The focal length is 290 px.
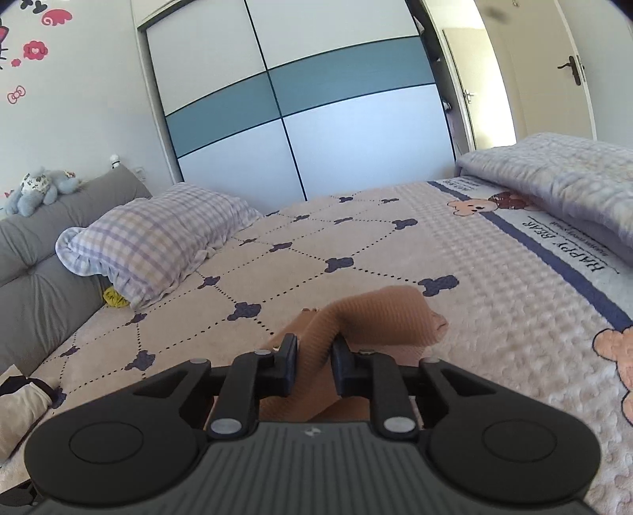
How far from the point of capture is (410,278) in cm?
43.3

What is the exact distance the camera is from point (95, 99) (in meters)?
0.977

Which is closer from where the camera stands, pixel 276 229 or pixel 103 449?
pixel 103 449

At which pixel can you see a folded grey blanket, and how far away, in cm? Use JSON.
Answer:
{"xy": [553, 189], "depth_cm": 39.8}

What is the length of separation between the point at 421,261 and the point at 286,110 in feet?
4.229

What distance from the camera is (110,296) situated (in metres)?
0.696

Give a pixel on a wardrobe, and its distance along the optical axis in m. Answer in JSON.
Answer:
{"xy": [296, 118], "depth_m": 1.415}

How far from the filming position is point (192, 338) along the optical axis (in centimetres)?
43.5

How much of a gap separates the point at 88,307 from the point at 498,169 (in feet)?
3.950

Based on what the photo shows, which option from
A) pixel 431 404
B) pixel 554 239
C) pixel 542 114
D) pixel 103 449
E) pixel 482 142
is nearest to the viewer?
pixel 103 449

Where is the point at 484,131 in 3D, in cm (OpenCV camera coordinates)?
(178.2, -141.8, 243.0)

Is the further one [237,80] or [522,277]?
[237,80]

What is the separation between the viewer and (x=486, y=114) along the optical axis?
2230 mm

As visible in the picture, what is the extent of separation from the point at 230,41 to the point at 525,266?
174.9cm

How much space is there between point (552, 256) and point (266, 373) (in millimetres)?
455

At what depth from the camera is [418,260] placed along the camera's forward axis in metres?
0.479

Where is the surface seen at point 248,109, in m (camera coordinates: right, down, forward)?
(-0.352, -0.878, 1.427)

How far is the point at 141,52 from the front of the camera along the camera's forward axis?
1.274 metres

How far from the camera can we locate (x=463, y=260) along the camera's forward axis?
0.426 m
